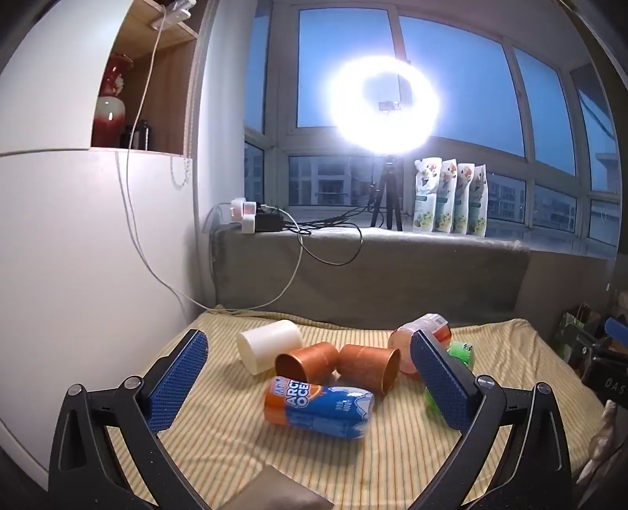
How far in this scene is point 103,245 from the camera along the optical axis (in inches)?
11.38

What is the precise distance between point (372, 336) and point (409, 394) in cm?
17.3

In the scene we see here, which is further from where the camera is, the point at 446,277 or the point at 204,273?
the point at 204,273

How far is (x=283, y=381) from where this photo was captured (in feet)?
0.88

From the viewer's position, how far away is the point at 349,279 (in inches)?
20.88

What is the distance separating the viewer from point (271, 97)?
1.09 metres

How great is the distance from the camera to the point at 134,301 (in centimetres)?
36.6

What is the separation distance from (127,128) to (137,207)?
0.34 metres

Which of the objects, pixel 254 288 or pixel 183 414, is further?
pixel 254 288

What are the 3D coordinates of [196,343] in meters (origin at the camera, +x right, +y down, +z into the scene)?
(-0.050, 0.036, 0.093)

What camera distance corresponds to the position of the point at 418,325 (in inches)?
13.99

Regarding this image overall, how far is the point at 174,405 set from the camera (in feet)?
0.22

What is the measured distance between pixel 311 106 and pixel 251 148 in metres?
0.44

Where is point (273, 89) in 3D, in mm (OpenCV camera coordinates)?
(-202, -945, 1075)

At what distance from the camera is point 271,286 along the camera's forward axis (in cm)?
56.3

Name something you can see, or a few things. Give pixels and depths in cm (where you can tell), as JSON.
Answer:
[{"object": "white cabinet", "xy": [79, 255]}, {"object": "white cup", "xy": [269, 343], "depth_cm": 35.1}, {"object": "yellow striped cloth", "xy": [275, 463], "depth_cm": 19.9}, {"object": "grey ledge", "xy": [393, 267], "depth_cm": 51.3}, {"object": "red cup", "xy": [424, 330]}, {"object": "green cup", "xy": [461, 353]}]

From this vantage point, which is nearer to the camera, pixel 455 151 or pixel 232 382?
pixel 232 382

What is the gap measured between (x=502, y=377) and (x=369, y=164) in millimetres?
1169
